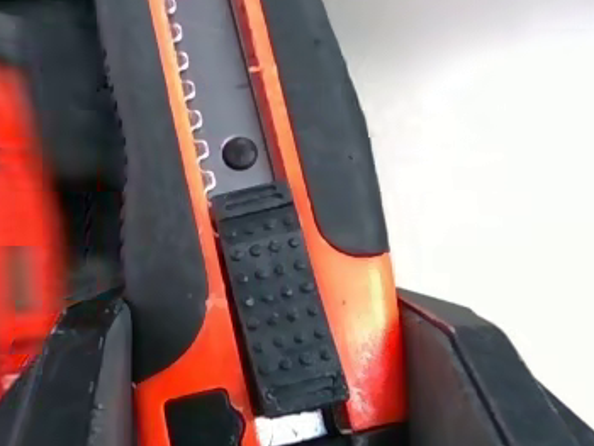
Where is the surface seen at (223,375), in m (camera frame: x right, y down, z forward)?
(-0.009, 0.019, 0.083)

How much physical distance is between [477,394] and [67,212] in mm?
110

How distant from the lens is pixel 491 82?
0.650 feet

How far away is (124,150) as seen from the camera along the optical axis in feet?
0.306

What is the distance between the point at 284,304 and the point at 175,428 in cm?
2.1

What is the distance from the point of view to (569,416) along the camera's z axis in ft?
0.223

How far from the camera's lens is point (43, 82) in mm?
159

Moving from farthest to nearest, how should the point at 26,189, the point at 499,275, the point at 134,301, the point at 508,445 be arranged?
the point at 499,275 → the point at 26,189 → the point at 134,301 → the point at 508,445

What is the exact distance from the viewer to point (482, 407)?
0.068 m

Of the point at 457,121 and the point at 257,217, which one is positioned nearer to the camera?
the point at 257,217

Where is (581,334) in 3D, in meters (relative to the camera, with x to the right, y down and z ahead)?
(0.069, 0.028, 0.173)

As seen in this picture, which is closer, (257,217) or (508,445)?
(508,445)

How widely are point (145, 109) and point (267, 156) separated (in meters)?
0.018

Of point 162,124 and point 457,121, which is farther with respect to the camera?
point 457,121

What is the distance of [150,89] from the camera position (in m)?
0.095

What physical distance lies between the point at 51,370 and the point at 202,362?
20 mm

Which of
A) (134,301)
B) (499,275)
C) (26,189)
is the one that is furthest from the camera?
(499,275)

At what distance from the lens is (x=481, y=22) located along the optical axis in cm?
20.5

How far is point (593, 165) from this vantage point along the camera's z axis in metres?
0.191

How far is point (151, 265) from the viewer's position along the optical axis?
0.088 m

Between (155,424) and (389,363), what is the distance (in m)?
0.031

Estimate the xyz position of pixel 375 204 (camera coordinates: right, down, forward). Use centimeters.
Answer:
(1.0, -0.2, 9.4)

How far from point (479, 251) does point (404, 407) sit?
10.0cm
